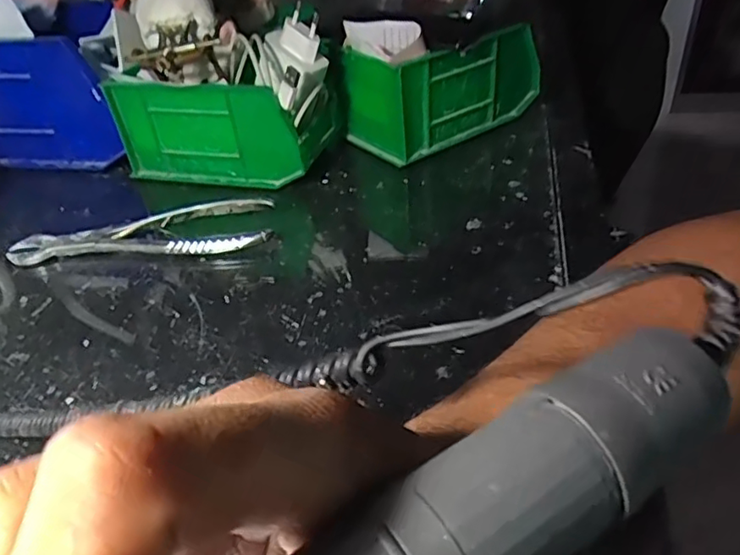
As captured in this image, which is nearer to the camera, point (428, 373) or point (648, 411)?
point (648, 411)

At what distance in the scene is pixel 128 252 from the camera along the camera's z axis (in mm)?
439

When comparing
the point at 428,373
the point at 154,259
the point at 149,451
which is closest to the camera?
the point at 149,451

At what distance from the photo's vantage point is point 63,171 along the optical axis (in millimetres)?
553

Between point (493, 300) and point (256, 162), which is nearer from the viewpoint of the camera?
point (493, 300)

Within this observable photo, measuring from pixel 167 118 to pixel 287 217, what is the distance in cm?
13.9

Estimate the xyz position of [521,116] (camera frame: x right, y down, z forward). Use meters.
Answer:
(0.140, -0.150, 0.561)

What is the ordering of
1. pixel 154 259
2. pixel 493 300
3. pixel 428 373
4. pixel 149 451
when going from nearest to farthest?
pixel 149 451, pixel 428 373, pixel 493 300, pixel 154 259

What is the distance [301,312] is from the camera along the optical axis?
0.376 meters

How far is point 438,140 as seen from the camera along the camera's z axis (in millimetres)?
528

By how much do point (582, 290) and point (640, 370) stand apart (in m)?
0.036

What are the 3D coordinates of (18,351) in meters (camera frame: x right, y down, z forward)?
(-0.215, 0.045, 0.369)

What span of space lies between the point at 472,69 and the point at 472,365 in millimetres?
290

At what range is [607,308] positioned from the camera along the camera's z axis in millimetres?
250

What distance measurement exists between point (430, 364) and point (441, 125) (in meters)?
0.264

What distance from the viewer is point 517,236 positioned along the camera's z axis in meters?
0.418

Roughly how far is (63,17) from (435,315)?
1.609 ft

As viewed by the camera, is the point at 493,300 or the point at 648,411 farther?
the point at 493,300

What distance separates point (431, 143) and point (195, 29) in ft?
0.697

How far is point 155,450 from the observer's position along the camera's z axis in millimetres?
80

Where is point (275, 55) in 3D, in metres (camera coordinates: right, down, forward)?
(-0.075, -0.177, 0.482)

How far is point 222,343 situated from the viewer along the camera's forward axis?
0.359 meters

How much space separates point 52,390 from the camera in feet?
1.119
